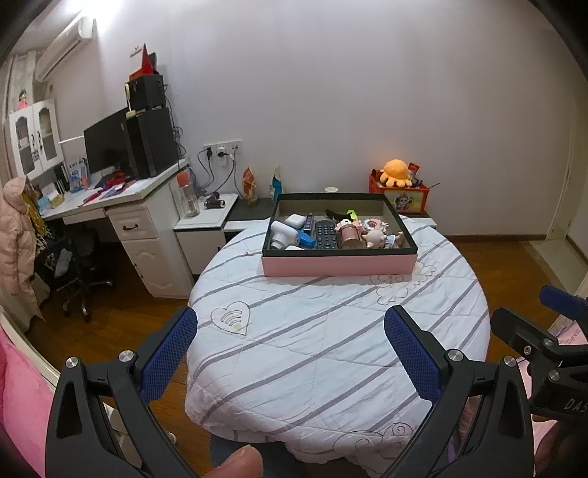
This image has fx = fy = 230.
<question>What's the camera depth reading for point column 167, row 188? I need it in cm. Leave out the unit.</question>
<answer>108.4</answer>
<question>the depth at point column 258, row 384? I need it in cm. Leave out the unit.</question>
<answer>24.6</answer>
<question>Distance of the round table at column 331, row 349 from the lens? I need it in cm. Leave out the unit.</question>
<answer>28.2</answer>
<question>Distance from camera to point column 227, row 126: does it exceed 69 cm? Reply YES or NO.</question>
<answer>YES</answer>
